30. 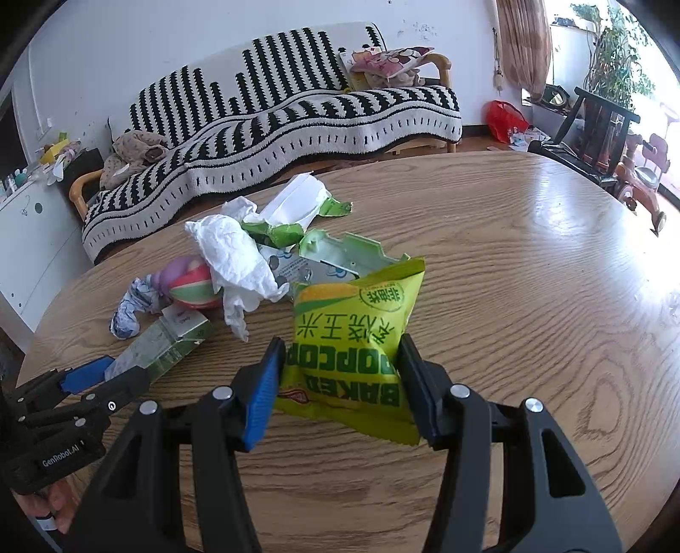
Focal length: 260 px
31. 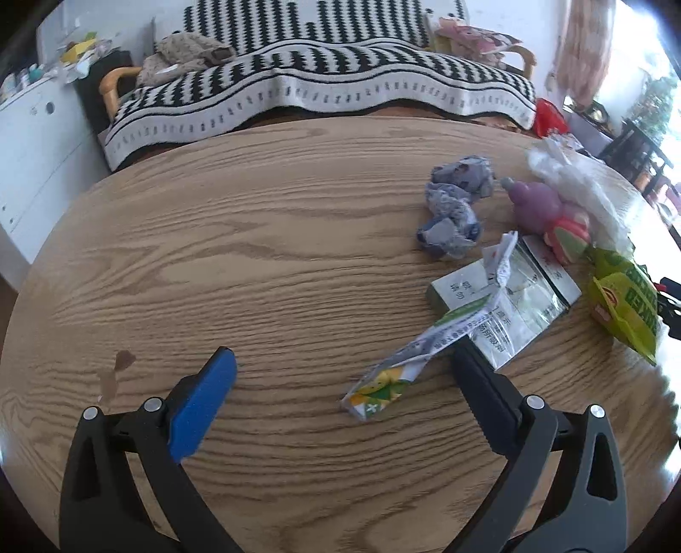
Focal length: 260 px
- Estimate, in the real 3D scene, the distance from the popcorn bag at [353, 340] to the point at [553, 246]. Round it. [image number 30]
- The distance is about 22 centimetres.
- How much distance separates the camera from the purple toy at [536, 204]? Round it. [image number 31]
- I'd say 14 centimetres.
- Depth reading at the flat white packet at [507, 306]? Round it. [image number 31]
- The camera is 12 centimetres from the flat white packet at [507, 306].
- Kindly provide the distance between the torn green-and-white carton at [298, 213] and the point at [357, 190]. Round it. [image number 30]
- 11 centimetres or so.
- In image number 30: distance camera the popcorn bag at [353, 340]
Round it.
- Roughly 10 centimetres from the viewpoint.
